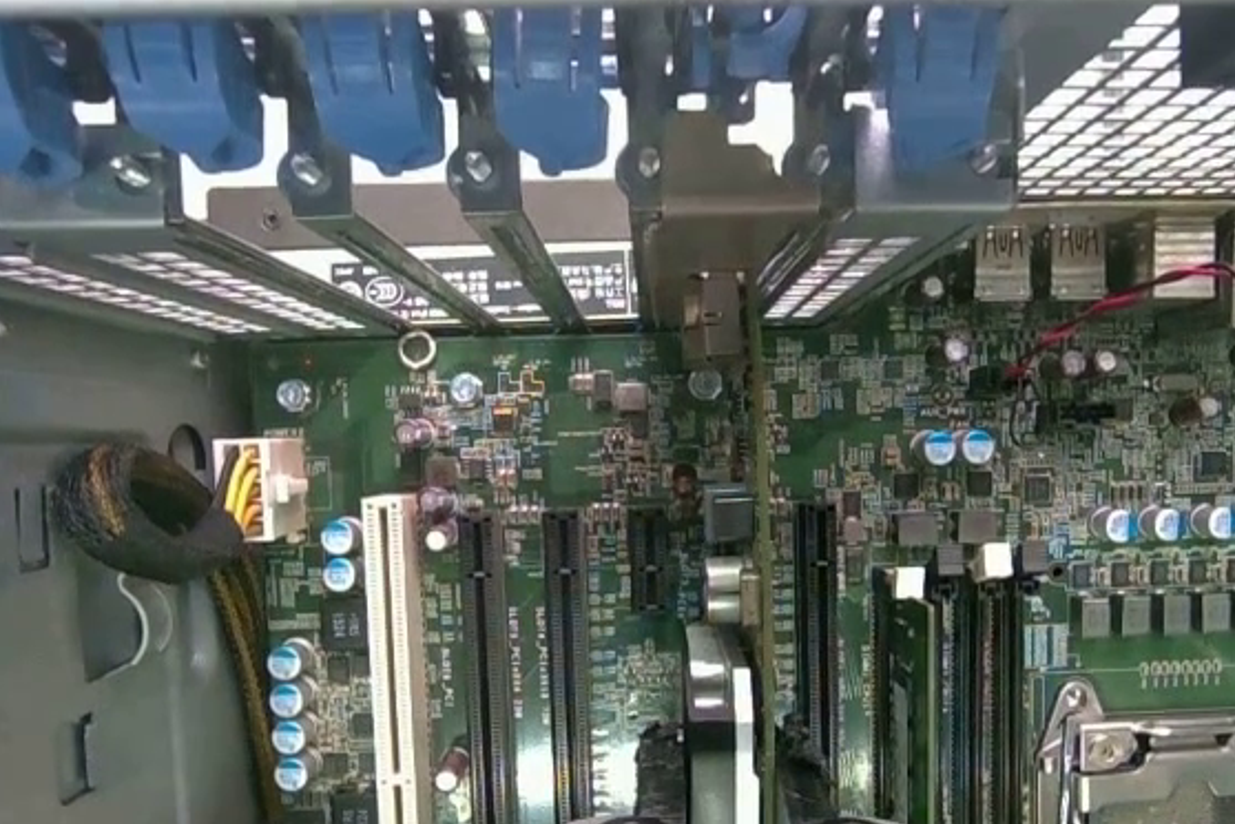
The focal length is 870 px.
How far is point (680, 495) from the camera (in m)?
0.215
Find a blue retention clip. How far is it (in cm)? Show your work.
Position in the image: (377, 78)
Edges: (315, 103), (431, 75)
Apparent size = √((431 − 315)² + (103 − 75)²) = 119 px
Physical size ≈ 1.3 cm
Distance from the camera = focal length × physical size ÷ apparent size = 870 × 1.3 ÷ 119 = 9.5 cm
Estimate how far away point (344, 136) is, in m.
0.095
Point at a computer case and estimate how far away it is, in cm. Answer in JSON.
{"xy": [111, 623], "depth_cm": 16.7}
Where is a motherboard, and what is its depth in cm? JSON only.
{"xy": [1216, 464], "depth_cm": 22.0}
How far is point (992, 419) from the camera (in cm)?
21.7
